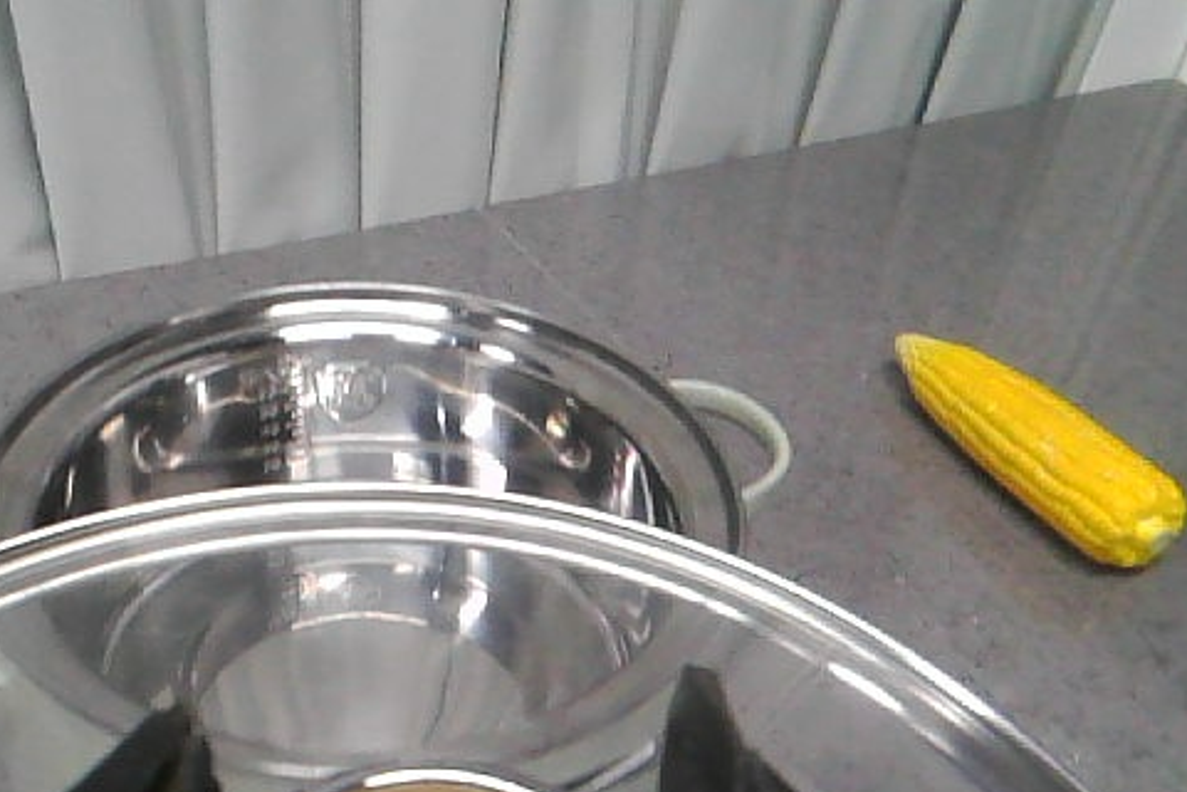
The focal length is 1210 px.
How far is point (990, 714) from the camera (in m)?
0.17
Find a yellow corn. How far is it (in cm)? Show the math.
Position in the image: (1039, 444)
Edges: (1001, 484), (1065, 399)
Size in the image = sqrt((1065 - 1001)^2 + (484 - 399)^2) = 106 px
Real size: about 5.0 cm
Depth = focal length * real size / size in the image = 1210 * 5.0 / 106 = 57.1 cm
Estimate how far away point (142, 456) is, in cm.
42.8
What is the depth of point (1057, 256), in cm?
80.1
